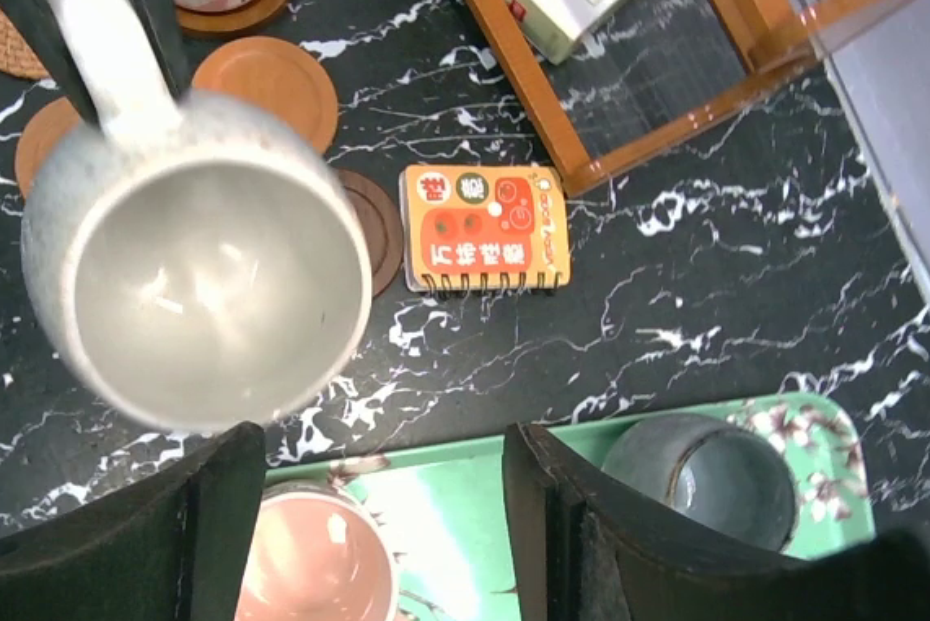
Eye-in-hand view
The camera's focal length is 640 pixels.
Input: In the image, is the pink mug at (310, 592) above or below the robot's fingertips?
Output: Below.
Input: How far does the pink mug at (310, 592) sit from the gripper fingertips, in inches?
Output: 10.2 inches.
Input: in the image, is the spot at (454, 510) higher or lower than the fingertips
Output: Lower.
